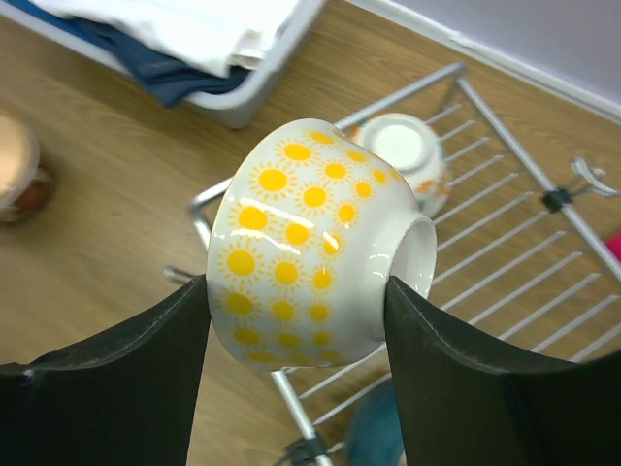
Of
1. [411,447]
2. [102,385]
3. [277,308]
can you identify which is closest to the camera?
[102,385]

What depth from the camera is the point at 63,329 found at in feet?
1.25

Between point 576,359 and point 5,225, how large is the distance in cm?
61.3

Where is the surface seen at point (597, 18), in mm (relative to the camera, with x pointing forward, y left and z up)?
(398, -300, 228)

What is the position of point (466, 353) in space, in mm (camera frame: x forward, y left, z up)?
(74, -30, -23)

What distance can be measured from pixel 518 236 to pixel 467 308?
99 millimetres

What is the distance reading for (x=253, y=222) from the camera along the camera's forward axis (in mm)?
132

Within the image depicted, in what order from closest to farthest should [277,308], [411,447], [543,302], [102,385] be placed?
[102,385], [411,447], [277,308], [543,302]

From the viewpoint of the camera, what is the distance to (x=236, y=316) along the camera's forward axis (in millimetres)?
135

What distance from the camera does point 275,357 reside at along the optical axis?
0.14 metres

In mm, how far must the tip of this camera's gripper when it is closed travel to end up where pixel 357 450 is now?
192

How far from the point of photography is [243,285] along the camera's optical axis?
13.2 centimetres

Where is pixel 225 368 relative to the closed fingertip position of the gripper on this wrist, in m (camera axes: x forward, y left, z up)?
(0.220, 0.079, -0.110)

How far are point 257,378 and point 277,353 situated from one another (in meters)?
0.24

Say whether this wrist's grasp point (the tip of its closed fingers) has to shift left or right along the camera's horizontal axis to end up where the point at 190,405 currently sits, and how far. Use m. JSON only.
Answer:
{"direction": "left", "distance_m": 0.032}

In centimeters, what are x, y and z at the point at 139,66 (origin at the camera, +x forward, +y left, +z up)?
(32.9, 15.2, 14.7)

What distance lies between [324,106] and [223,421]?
14.12 inches

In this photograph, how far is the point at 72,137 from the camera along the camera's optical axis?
1.476ft

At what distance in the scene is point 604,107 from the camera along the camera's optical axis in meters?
0.46

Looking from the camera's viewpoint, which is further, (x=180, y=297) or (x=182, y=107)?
(x=182, y=107)

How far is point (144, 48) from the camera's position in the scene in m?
0.34

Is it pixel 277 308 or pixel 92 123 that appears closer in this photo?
pixel 277 308

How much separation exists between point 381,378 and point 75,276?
332 mm

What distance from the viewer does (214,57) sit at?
34.2 cm

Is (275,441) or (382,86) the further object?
(382,86)

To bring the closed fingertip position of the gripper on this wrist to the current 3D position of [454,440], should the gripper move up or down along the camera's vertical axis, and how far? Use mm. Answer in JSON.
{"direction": "down", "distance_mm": 19}

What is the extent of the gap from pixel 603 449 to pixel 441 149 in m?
0.33
